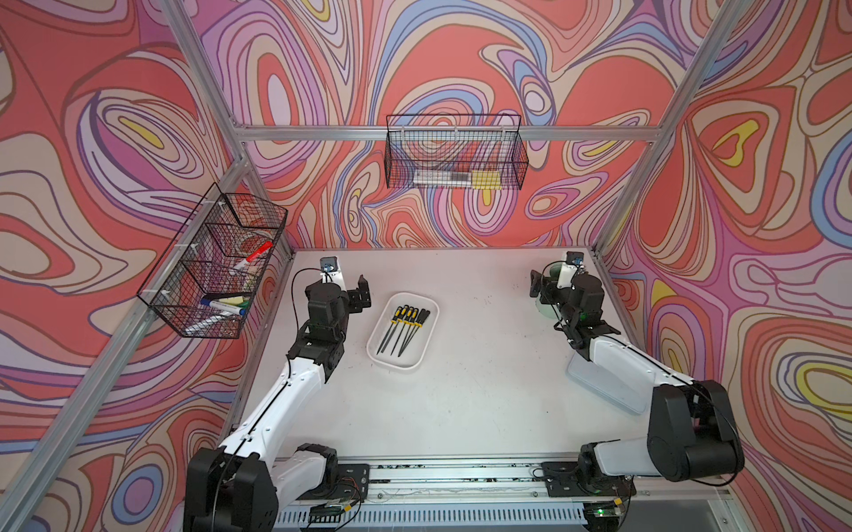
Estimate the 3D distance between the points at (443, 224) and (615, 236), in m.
0.624
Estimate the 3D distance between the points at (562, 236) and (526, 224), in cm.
16.9
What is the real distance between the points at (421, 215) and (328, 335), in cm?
66.1
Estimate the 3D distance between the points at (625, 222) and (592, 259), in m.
0.168
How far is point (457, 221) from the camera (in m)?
1.179
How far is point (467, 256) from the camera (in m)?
1.257
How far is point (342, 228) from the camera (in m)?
1.197
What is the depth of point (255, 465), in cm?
40.0
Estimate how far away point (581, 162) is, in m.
1.009
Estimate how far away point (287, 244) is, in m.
1.223
